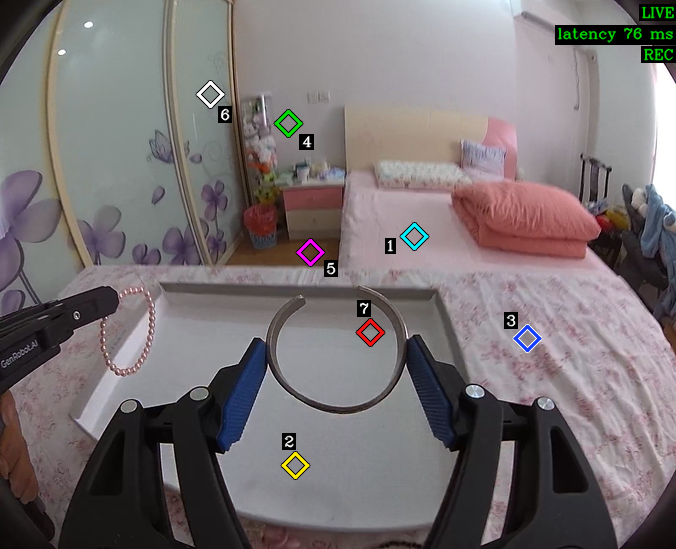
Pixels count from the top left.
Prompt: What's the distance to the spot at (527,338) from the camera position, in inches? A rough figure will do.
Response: 9 in

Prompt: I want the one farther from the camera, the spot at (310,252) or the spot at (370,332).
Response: The spot at (310,252)

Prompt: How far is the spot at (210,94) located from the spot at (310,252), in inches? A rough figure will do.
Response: 55 in

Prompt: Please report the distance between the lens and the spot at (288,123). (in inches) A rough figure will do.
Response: 71 in

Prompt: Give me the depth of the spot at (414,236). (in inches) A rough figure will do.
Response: 42 in

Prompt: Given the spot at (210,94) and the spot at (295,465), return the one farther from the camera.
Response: The spot at (210,94)

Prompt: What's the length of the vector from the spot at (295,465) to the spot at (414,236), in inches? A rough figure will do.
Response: 41 in

